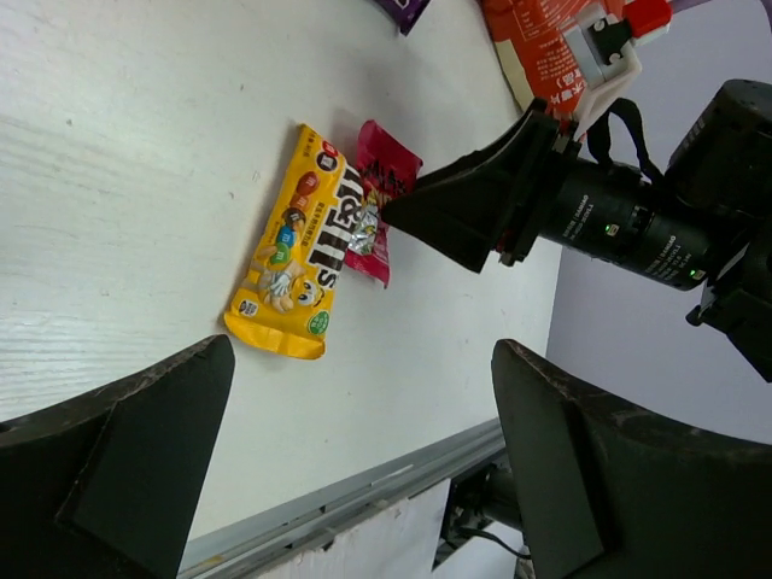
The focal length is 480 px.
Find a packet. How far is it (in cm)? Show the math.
Location: (280, 308)
Opposite edges: (267, 349), (345, 159)
Apparent size = sqrt((345 - 267)**2 + (349 - 159)**2) = 205 px
Physical size ~ 11.6 cm
Depth = focal length * physical size / apparent size = 480 * 11.6 / 205 = 27.2 cm
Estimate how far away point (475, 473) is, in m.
0.580
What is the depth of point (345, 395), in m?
0.353
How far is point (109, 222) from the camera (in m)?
0.198
